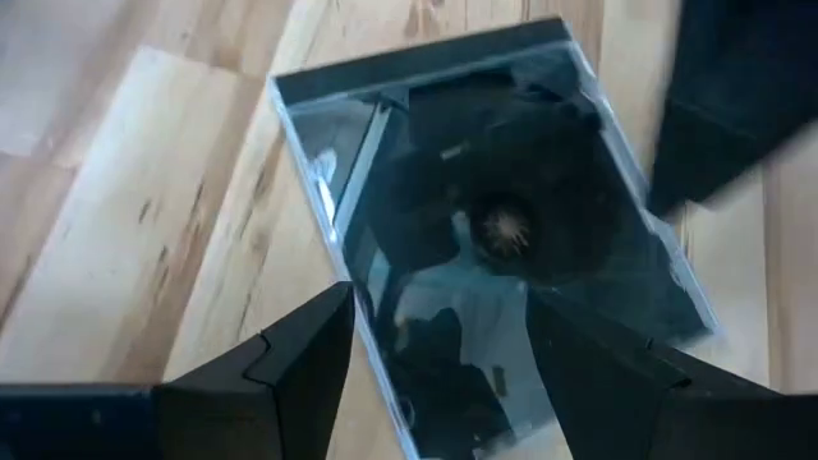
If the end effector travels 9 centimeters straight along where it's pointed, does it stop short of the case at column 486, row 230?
No
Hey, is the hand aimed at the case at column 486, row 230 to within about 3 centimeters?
Yes
